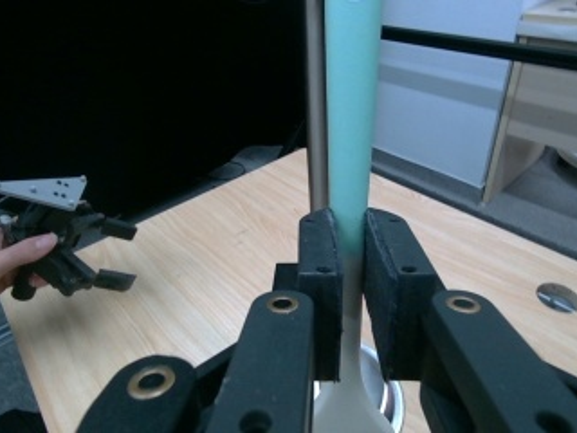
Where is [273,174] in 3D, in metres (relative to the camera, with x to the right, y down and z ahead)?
(-0.028, -0.083, 0.771)

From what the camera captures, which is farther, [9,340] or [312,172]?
[9,340]

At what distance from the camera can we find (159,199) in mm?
1596

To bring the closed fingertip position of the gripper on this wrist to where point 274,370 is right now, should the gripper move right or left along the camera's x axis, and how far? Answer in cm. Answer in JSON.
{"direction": "left", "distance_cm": 1.8}

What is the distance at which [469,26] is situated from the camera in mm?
1374

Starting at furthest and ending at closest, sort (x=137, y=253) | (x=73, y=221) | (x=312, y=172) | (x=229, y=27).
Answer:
1. (x=229, y=27)
2. (x=137, y=253)
3. (x=73, y=221)
4. (x=312, y=172)

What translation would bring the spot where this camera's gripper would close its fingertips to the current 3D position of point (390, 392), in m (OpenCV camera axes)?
(0.086, 0.169, 0.273)

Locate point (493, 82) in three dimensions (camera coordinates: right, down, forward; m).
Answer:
(0.760, -0.499, 1.398)

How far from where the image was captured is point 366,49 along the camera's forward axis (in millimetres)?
76

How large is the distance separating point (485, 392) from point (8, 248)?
0.474 metres

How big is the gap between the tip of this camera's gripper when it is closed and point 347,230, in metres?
0.011

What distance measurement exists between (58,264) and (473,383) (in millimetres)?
448

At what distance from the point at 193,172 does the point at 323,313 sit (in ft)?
5.394

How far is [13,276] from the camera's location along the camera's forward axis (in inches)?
17.57

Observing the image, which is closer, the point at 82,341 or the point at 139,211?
the point at 82,341

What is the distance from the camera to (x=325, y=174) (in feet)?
0.759

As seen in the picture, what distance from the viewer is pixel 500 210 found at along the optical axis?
1.582 metres

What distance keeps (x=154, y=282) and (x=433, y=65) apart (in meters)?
1.455

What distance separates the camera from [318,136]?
0.219m

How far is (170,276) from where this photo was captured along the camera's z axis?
55.8 cm

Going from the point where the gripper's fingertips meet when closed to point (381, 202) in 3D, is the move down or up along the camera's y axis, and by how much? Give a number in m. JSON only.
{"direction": "up", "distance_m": 0.030}

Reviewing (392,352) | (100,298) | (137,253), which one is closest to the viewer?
(392,352)

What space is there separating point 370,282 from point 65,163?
1436 millimetres

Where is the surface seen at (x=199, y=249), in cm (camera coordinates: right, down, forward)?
(-13.3, 5.0, 60.1)

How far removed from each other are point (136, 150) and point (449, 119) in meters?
1.249

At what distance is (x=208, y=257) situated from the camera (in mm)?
587

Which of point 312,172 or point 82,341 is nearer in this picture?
point 312,172
